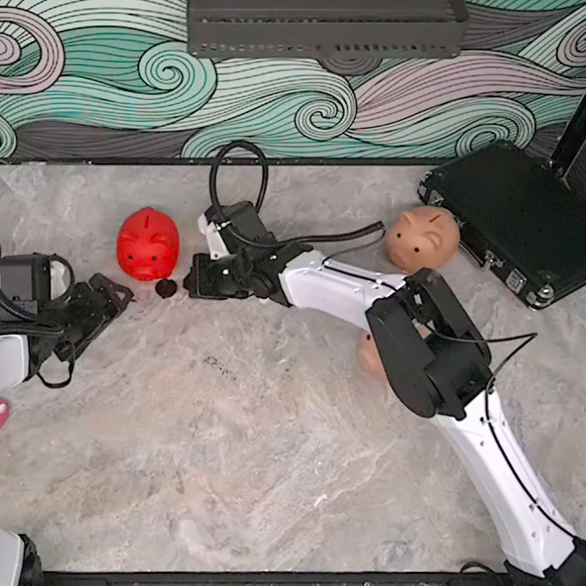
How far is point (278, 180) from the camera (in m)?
1.218
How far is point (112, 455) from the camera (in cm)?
87.8
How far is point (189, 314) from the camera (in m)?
1.016
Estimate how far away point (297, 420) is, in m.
0.909
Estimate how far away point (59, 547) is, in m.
0.802
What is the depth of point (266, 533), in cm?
81.2
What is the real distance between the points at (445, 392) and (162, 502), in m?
0.419
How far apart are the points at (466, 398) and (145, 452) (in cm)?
44.7
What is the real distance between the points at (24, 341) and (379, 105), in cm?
78.9
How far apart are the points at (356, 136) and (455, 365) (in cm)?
68.8
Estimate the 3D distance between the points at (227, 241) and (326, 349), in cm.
24.5
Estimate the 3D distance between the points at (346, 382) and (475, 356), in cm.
32.5
